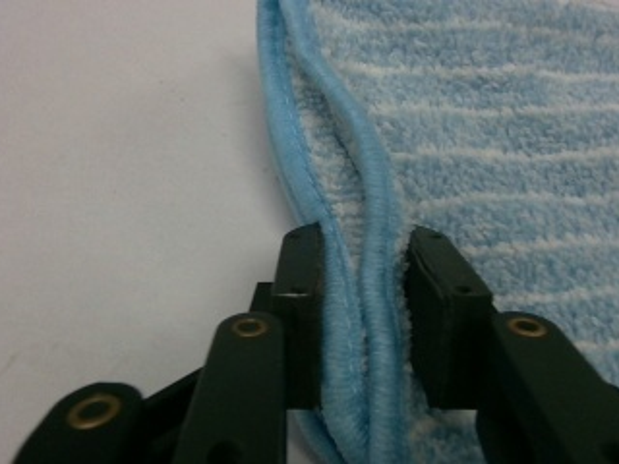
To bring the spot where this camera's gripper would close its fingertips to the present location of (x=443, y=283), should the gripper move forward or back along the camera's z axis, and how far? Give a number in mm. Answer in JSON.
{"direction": "back", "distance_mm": 40}

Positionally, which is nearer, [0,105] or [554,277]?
[554,277]

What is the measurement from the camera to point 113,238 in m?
0.11

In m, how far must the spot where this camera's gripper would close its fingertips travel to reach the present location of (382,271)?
0.02

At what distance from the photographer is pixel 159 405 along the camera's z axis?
0.06m

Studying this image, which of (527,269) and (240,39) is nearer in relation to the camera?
(527,269)

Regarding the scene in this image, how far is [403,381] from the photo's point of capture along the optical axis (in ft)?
0.27

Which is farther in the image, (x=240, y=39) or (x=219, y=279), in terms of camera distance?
(x=240, y=39)

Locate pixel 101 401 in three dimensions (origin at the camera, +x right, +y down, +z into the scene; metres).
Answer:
(-0.027, 0.022, 0.056)

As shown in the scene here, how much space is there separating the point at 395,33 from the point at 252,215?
0.235 ft

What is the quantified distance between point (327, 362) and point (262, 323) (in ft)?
0.06

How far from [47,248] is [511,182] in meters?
0.12

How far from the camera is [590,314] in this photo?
3.74 inches

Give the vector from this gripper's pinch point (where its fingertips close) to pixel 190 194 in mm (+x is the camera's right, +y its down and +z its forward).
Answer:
(-47, -17, 9)

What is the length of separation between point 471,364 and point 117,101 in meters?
0.12

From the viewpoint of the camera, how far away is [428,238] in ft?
0.29

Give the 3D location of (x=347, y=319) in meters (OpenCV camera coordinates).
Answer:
(0.008, 0.017, 0.083)

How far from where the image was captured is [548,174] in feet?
0.38

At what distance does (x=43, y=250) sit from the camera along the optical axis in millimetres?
109

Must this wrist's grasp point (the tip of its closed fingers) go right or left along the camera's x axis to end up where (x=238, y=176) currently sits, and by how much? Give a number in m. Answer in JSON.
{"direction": "left", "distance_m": 0.034}

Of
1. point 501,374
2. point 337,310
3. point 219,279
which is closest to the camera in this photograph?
point 501,374

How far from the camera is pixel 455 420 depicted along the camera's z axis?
8.2 centimetres

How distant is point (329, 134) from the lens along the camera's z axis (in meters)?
0.11

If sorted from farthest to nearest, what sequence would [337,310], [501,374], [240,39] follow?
[240,39]
[337,310]
[501,374]

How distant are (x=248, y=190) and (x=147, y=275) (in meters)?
0.04

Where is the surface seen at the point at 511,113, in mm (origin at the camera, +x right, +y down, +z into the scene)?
(61, -36, 124)

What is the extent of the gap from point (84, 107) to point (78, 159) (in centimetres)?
1.9
